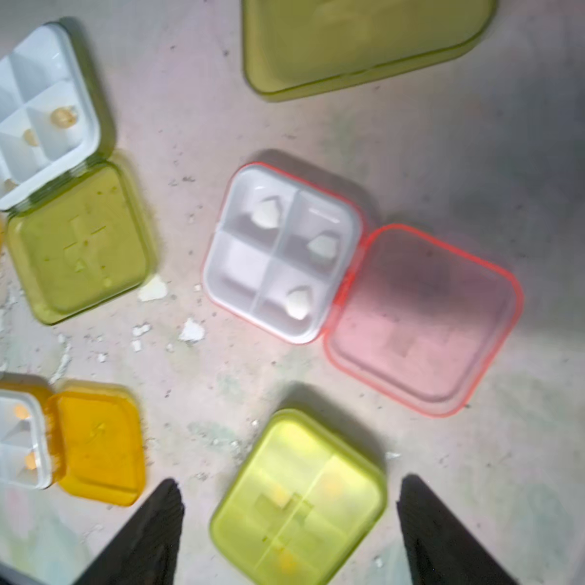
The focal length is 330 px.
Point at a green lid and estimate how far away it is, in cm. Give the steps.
Position in the image: (318, 45)
Endpoints: (243, 50), (468, 50)
Span in the image = 468 - 243 = 225 px
Physical span ≈ 10.0 cm
Distance = focal length · physical span / span in the image = 330 · 10.0 / 225 = 14.7 cm
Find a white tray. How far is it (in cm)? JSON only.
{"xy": [35, 82], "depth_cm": 18.1}
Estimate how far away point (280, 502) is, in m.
0.171
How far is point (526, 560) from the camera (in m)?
0.163
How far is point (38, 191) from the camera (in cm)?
19.6
